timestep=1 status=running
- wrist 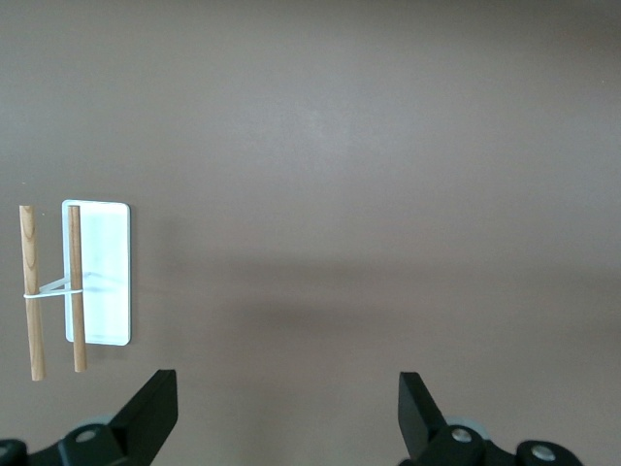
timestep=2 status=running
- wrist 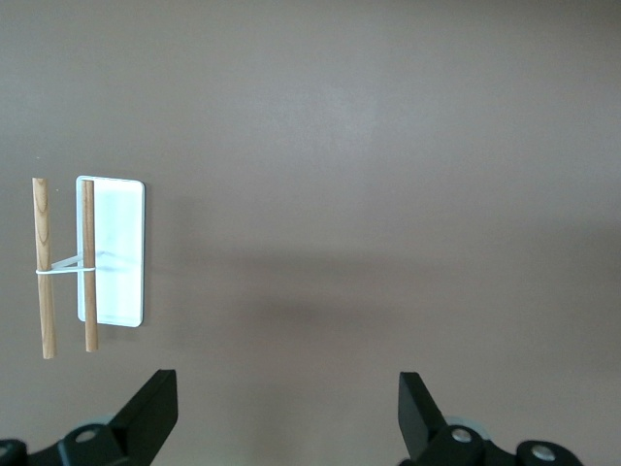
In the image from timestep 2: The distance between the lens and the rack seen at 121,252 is 597 mm.
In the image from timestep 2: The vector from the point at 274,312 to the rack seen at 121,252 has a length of 261 mm.
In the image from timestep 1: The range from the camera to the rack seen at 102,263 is 609 mm.
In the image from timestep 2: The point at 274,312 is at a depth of 607 mm.
